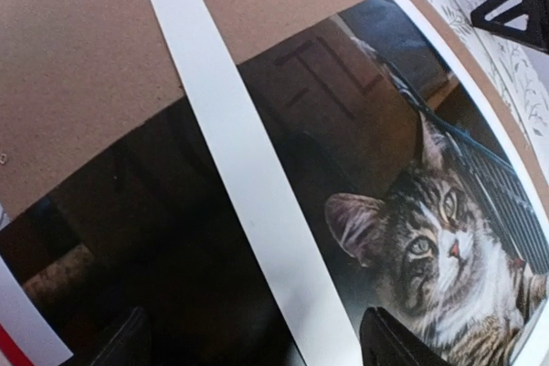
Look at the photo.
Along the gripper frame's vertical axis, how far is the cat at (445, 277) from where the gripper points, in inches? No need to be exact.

down: 1

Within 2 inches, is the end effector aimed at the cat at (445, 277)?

No

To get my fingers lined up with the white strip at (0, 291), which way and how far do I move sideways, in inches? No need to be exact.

left: 4

